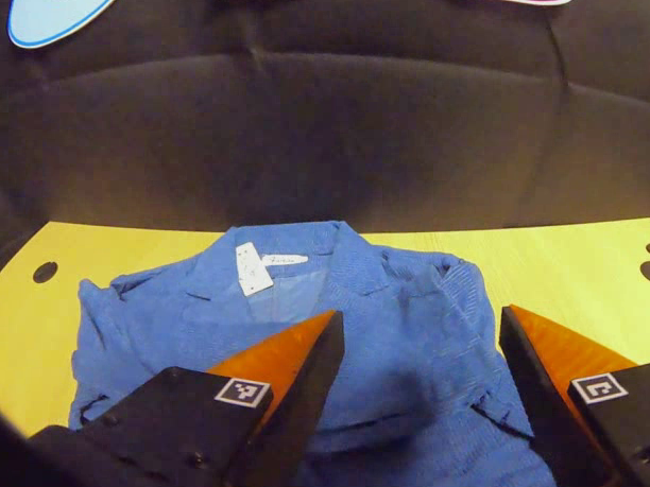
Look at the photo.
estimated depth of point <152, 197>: 41.1 centimeters
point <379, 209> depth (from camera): 39.4 centimeters
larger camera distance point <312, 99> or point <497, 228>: point <497, 228>
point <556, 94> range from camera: 25.5 centimeters
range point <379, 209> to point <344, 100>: 15.3 centimeters
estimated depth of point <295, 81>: 29.1 centimeters
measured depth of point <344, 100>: 30.1 centimeters
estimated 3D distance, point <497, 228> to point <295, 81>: 31.8 centimeters
